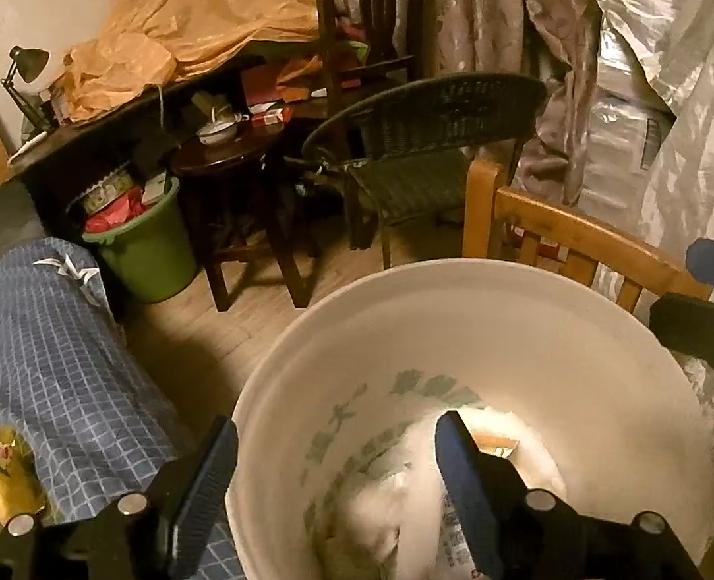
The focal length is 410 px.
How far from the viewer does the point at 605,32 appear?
484 millimetres

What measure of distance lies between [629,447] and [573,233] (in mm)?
197

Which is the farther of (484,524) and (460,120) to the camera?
(460,120)

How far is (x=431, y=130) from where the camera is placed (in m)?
0.64

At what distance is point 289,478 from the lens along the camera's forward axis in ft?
0.79

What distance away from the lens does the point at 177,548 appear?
62 mm

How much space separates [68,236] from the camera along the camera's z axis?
976 millimetres

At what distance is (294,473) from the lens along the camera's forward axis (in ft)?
0.83

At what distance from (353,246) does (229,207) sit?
15.65 inches

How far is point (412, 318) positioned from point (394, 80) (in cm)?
108.7

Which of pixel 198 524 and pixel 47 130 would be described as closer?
pixel 198 524

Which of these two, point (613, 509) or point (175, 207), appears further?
point (175, 207)

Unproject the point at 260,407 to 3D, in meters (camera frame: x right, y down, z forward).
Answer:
(-0.052, 0.063, 0.206)

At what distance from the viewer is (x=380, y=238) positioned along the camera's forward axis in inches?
50.51

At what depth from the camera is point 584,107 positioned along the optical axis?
706mm

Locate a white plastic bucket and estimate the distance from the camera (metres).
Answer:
[473,312], 0.278 metres

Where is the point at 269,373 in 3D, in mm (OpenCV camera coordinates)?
(-47, 45, 213)

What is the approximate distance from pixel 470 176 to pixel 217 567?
1.233 ft

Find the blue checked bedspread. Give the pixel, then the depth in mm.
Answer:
[25, 352], 298 mm
